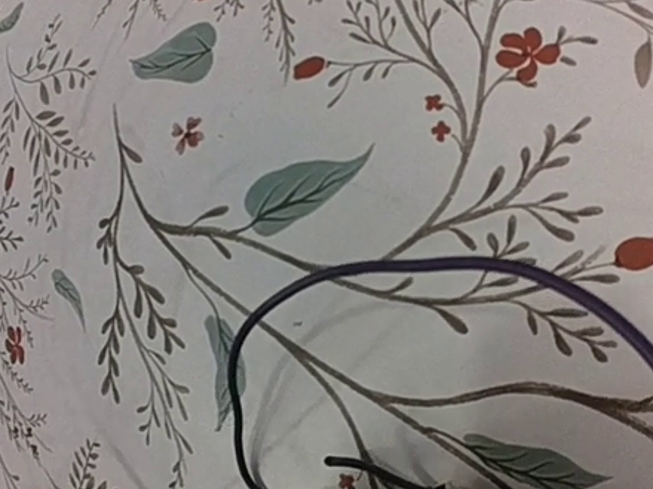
Which one is deeper in the image, the surface at (34, 390) or the surface at (472, 426)?
A. the surface at (34, 390)
B. the surface at (472, 426)
A

Camera-to-surface at (91, 405) range?
A. 3 in
B. 2 in
C. 1 in
D. 5 in
D

Depth estimate for the surface at (241, 477), please. Round it.
4 in

Depth of the surface at (218, 384) from the viewer?
A. 7 in
B. 12 in
C. 5 in
D. 19 in
C

The surface at (382, 372) or the surface at (58, 184): which one is farther away from the camera?
A. the surface at (382, 372)
B. the surface at (58, 184)
B

how far between the surface at (241, 477) and the surface at (58, 184)
A. 4 in
B. 2 in
A

